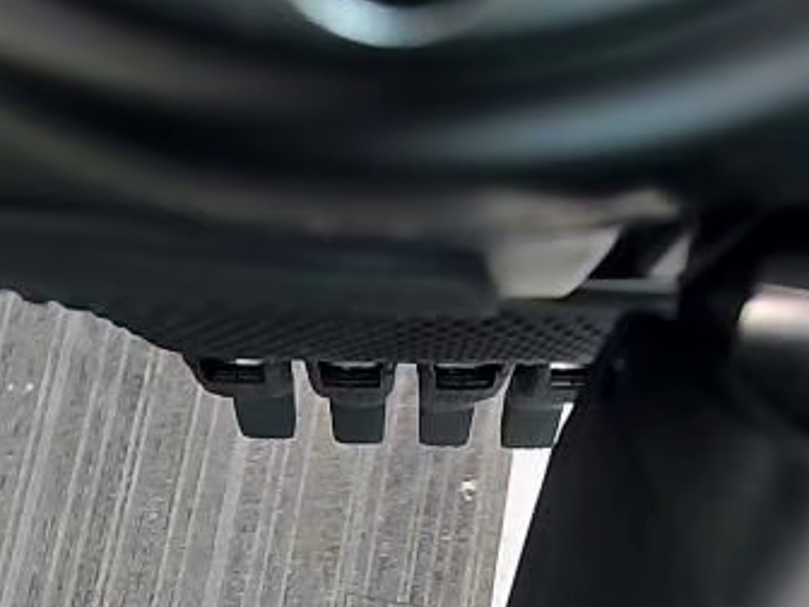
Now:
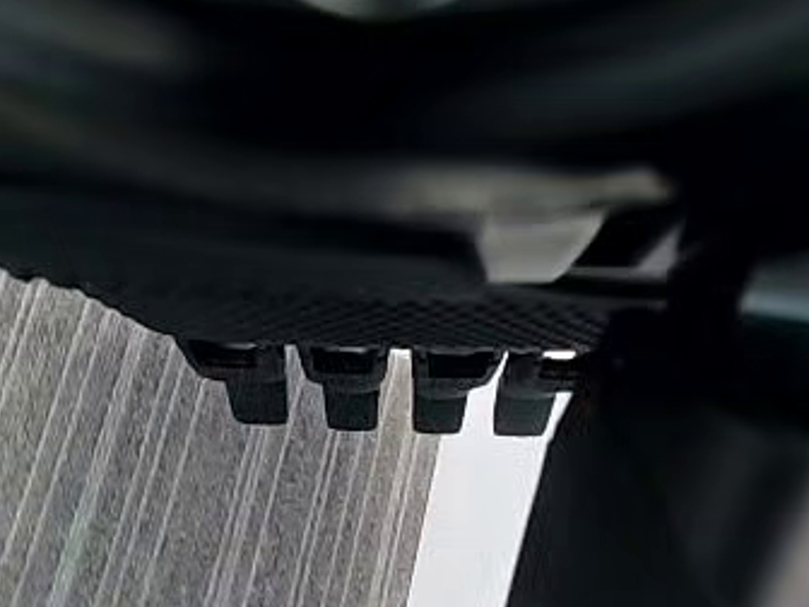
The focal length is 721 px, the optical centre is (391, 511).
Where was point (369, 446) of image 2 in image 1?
hidden
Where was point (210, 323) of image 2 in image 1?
on the gripper
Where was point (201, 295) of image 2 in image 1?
on the gripper
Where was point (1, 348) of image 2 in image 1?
hidden
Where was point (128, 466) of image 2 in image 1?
hidden
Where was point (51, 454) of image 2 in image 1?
hidden
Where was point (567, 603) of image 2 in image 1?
on the gripper
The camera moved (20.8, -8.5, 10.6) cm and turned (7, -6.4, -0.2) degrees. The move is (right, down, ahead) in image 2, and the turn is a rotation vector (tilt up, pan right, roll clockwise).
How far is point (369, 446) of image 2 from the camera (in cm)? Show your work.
In image 1: hidden, so can't triangulate
Depth ≈ 65.6 cm
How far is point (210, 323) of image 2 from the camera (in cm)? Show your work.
In image 1: it moves with the camera, so can't triangulate
Depth ≈ 8.1 cm
